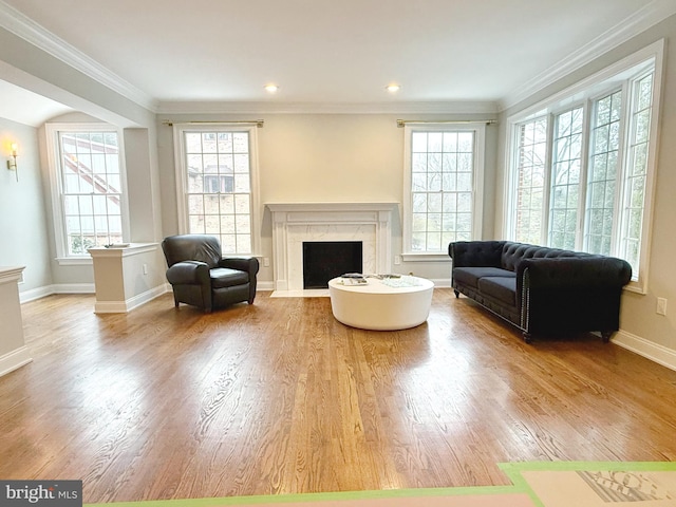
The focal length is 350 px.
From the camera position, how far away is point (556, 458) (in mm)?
1650

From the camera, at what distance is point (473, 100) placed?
5.09 m

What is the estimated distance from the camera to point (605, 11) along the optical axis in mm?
2760

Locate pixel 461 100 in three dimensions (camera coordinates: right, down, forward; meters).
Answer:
(1.78, -2.21, 5.07)

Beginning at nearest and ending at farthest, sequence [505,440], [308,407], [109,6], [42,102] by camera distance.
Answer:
[505,440]
[308,407]
[109,6]
[42,102]

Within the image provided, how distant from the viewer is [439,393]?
2.27 meters

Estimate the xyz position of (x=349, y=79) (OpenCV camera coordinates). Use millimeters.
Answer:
(131, -2059, 4145)

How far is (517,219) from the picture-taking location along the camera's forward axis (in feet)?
16.3

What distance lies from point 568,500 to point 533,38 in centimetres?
357

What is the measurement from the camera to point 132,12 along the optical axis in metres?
2.71

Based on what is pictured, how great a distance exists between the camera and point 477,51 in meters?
3.46

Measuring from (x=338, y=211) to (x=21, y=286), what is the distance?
447 centimetres

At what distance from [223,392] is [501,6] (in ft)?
11.4

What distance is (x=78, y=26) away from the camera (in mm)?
2928

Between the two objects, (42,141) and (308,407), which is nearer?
(308,407)

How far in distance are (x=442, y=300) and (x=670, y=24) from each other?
3334 millimetres

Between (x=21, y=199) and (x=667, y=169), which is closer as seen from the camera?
(x=667, y=169)

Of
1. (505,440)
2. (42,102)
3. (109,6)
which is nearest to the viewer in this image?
(505,440)

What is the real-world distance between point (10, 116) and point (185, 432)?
526 centimetres

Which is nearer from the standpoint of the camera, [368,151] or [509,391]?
[509,391]

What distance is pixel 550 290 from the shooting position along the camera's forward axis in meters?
3.00

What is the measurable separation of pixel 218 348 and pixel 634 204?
389 centimetres

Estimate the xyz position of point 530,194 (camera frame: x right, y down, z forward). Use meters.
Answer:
(2.56, -0.78, 4.64)
